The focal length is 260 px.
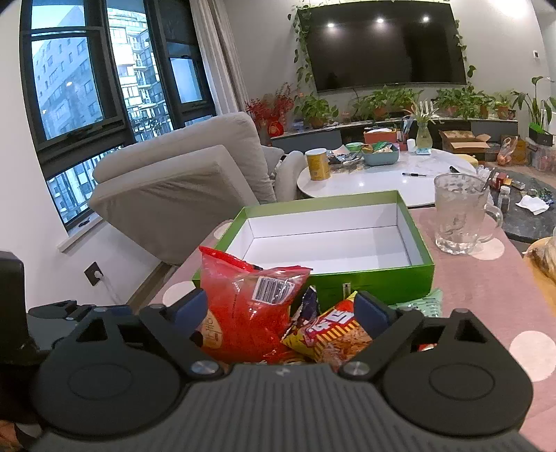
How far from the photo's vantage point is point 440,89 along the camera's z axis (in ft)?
6.08

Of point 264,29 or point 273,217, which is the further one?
point 264,29

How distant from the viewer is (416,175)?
2.746ft

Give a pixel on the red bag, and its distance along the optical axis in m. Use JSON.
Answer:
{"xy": [243, 313], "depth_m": 0.217}

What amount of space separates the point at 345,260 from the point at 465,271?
0.18 m

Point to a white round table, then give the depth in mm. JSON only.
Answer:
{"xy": [375, 177], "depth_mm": 895}

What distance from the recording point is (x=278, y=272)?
9.18 inches

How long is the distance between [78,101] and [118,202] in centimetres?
87.6

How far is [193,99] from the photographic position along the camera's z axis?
6.658 ft

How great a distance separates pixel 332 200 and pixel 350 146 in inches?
35.65

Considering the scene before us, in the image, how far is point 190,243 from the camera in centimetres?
84.9

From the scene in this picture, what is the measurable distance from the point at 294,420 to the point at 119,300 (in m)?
1.34

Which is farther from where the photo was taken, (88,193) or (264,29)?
(264,29)

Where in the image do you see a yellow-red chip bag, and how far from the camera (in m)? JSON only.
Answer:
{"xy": [334, 334], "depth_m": 0.166}

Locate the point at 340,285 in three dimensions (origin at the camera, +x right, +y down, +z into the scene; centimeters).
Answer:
(6.0, 5.3, 25.1)

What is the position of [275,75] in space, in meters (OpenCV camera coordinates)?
(-0.047, -1.542, 2.203)

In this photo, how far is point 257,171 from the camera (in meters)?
0.71

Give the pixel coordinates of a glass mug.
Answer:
(459, 216)

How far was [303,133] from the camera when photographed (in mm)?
2294

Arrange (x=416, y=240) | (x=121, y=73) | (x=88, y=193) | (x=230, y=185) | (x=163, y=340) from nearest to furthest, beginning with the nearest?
(x=163, y=340) → (x=416, y=240) → (x=230, y=185) → (x=88, y=193) → (x=121, y=73)

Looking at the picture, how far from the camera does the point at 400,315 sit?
0.281ft
